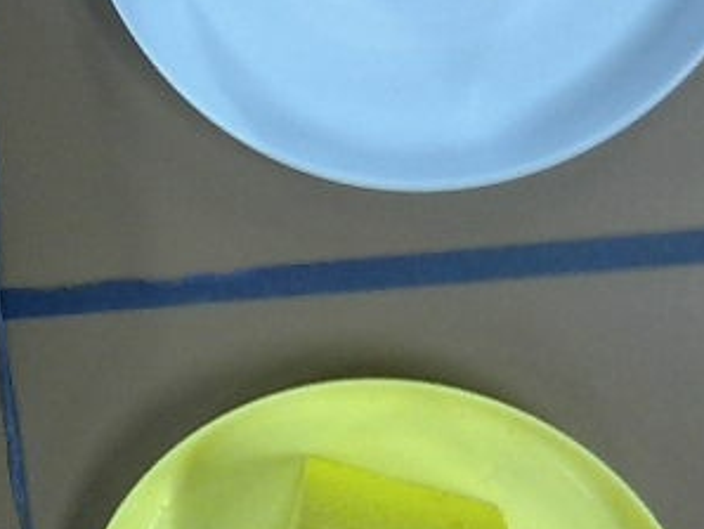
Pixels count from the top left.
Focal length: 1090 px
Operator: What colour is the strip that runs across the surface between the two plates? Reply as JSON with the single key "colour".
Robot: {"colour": "blue"}
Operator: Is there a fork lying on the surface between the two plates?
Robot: No, there is no fork between the plates.
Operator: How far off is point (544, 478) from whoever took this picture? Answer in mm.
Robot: Around 327 mm.
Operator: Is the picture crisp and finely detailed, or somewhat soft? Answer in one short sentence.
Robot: The picture is somewhat soft, with little fine detail.
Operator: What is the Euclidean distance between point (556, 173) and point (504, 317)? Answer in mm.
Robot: Close to 45 mm.
